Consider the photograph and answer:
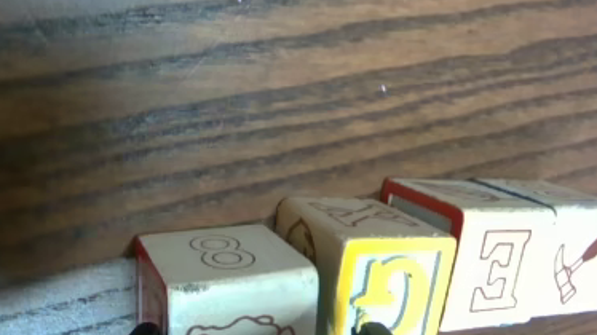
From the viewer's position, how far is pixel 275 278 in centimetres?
9.7

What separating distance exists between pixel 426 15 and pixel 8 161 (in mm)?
104

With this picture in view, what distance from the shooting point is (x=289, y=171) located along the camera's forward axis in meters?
0.127

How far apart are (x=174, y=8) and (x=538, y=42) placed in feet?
0.351

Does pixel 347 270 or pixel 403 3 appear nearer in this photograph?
pixel 347 270

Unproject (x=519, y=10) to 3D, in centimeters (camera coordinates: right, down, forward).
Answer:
(6.1, -4.4, 14.9)

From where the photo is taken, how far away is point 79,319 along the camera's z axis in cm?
11.1

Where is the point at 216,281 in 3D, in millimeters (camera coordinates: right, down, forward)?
(-15, 20, 92)

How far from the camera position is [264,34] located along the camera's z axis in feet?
0.380

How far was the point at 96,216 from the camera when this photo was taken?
0.352ft

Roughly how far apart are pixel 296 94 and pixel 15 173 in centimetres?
6.3

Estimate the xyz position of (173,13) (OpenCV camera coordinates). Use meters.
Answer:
(-0.026, -0.032, 0.105)

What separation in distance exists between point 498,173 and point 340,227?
0.074 m

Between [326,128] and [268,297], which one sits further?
[326,128]

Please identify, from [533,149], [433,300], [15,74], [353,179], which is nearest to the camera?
[15,74]

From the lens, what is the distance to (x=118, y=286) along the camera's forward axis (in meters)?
0.113

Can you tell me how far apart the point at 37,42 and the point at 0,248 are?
0.042 metres

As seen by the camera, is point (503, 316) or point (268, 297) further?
point (503, 316)

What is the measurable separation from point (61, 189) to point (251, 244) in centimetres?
4.1

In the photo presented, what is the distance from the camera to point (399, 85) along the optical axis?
0.136m

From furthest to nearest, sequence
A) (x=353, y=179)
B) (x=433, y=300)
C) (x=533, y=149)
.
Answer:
(x=533, y=149) → (x=353, y=179) → (x=433, y=300)

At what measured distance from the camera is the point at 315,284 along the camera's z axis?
0.334ft

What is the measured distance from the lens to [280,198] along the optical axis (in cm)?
12.7
